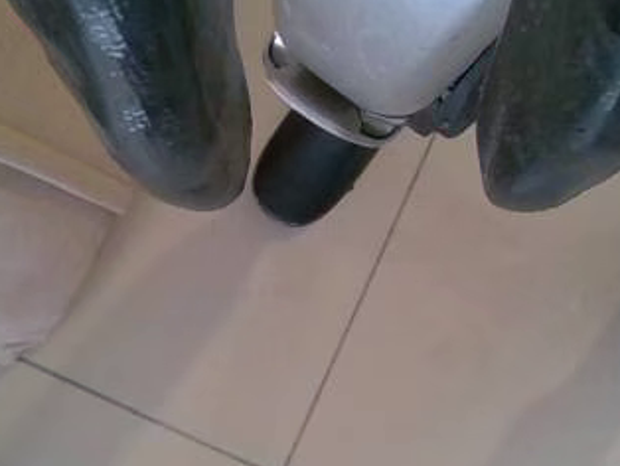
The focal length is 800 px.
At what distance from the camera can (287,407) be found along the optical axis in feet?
2.090

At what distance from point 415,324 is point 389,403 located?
67 millimetres

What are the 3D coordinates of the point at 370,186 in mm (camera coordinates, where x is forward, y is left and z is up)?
(646, -48, 37)

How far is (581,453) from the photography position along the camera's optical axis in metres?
0.636

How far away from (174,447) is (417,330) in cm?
21.6

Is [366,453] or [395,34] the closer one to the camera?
[395,34]

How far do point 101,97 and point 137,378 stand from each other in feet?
1.937

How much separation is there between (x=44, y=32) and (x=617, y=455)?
0.658m

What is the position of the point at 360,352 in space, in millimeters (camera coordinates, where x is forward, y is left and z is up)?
(636, -40, -95)

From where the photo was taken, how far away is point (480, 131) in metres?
0.100

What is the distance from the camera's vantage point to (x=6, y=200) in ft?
1.430

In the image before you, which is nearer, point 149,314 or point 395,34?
point 395,34

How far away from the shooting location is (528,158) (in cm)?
8.6

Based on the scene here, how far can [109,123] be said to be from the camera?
74 millimetres

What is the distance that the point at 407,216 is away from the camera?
643 millimetres

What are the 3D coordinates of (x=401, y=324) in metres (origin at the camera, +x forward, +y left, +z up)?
(0.638, -0.073, -0.073)

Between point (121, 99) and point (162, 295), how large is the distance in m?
0.578

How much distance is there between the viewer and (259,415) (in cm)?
63.8

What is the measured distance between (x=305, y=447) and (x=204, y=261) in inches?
6.67

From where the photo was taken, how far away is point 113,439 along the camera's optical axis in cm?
63.4
